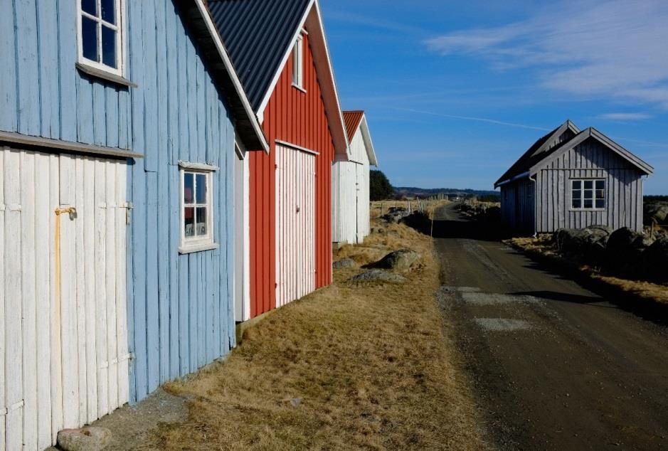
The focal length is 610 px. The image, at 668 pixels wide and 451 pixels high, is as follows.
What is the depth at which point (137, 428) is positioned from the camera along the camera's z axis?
5652 millimetres

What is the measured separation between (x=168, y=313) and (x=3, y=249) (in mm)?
2664

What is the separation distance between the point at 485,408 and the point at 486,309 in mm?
5740

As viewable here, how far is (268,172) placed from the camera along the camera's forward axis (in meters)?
11.0

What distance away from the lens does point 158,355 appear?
267 inches

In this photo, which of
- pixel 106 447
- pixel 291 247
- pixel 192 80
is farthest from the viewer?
pixel 291 247

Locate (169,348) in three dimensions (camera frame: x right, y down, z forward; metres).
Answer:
(-1.90, 1.42, 7.03)

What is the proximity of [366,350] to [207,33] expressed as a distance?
5.00 meters

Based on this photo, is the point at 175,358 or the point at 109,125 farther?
the point at 175,358

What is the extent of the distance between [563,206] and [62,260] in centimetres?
2546

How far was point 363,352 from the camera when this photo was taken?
9.04 metres

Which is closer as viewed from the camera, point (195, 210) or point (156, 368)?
point (156, 368)

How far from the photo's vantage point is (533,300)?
43.5 ft

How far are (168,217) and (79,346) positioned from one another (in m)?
2.05

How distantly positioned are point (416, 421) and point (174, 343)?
2.93 meters

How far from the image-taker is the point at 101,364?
226 inches

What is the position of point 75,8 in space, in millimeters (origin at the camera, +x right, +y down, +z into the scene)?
(-2288, -1914, 5375)

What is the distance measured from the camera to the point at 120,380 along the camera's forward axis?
6020mm

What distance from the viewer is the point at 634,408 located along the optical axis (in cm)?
665

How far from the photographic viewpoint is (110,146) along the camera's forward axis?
5.95 m

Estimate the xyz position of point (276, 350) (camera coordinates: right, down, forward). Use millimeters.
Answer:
(-863, 1870, 9109)

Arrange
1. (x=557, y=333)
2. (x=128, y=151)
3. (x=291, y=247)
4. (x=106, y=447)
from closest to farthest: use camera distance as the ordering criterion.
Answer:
(x=106, y=447)
(x=128, y=151)
(x=557, y=333)
(x=291, y=247)

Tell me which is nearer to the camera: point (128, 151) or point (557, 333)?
point (128, 151)
